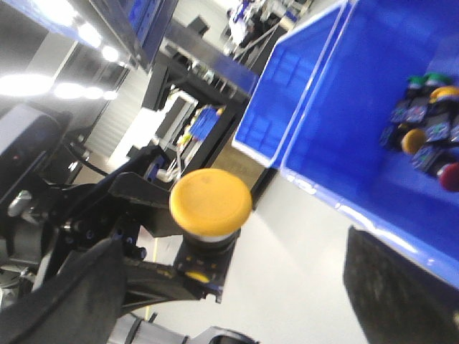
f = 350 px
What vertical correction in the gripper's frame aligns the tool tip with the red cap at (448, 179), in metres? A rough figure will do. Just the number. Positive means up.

-0.10

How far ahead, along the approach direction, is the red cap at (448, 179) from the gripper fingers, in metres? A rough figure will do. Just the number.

0.30

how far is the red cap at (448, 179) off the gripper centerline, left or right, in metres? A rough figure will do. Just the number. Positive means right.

0.26

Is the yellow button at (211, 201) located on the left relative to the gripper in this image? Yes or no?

Yes

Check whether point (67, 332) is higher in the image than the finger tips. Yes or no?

No

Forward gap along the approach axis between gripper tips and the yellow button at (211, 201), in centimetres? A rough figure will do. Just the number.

5

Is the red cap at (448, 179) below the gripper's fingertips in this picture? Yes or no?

No

